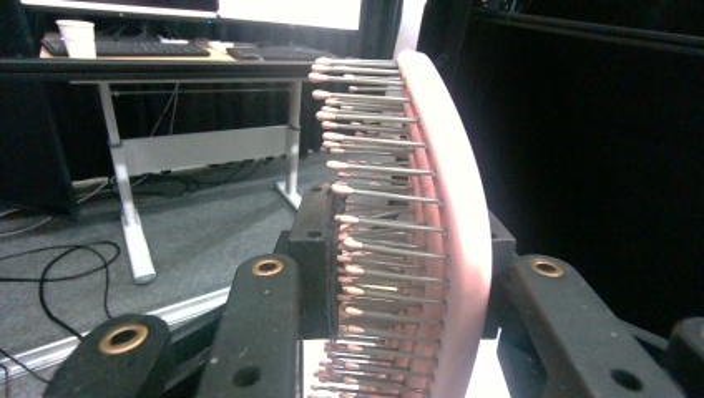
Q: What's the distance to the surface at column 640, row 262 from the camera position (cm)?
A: Close to 98.7 cm.
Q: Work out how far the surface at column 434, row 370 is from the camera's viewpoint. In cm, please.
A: 7.8 cm.
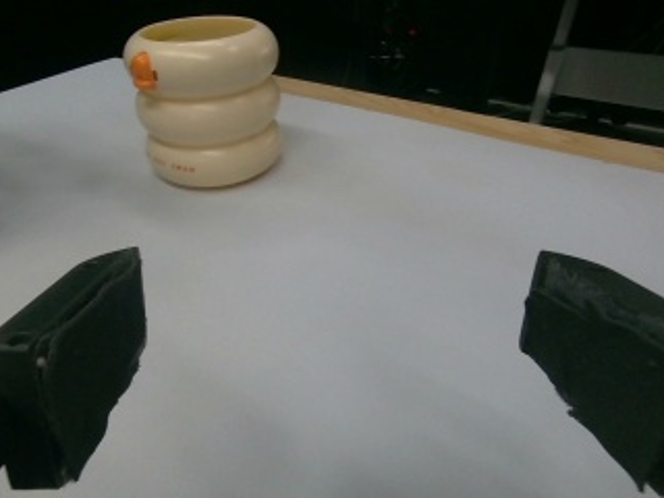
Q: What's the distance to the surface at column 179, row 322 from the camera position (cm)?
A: Close to 21.5 cm.
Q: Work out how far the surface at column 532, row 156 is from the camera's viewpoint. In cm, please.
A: 35.8 cm.
